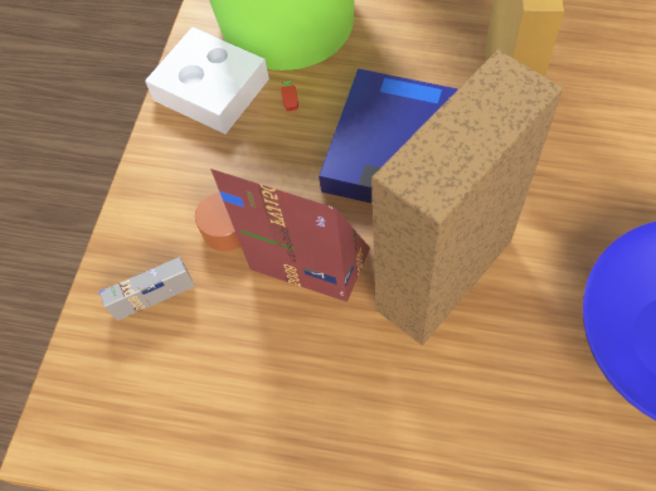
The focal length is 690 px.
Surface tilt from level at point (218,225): 0°
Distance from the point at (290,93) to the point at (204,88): 7.6 centimeters
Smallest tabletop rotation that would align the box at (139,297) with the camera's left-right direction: 25°
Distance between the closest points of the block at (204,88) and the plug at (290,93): 1.6 centimeters
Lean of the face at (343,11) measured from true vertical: 4°
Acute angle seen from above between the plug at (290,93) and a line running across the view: 81°
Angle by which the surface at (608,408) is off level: 0°
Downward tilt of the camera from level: 61°
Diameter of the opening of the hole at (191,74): 2.4 centimeters
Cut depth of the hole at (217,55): 1.3 centimeters
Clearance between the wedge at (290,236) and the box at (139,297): 4.6 centimeters
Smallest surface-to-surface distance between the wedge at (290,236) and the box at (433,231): 2.4 centimeters
